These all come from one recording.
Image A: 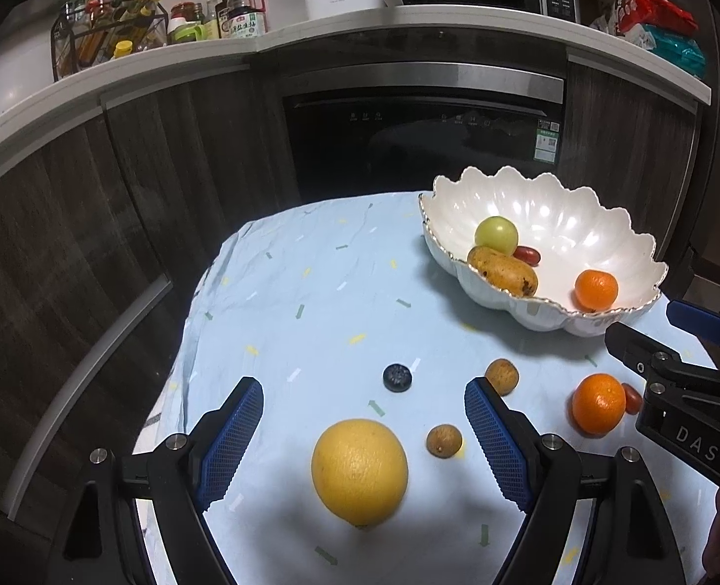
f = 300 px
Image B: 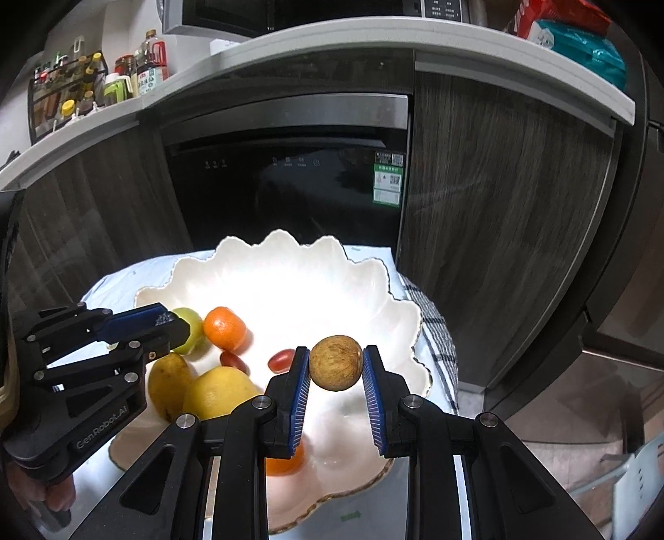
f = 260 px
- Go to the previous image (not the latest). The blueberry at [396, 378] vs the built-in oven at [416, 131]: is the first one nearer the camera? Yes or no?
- Yes
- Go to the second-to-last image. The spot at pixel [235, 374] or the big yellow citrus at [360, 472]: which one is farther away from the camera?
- The spot at pixel [235, 374].
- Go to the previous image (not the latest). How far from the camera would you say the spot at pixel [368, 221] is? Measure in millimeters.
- Approximately 403 mm.
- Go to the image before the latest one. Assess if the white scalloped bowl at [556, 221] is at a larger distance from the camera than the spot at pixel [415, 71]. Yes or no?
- No
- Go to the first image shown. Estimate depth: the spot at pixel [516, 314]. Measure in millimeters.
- Depth: 209 mm.
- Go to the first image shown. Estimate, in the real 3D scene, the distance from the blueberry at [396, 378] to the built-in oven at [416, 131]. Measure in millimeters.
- Estimated: 502 mm.
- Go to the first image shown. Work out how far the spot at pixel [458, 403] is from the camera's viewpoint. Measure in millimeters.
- Maybe 201 mm.
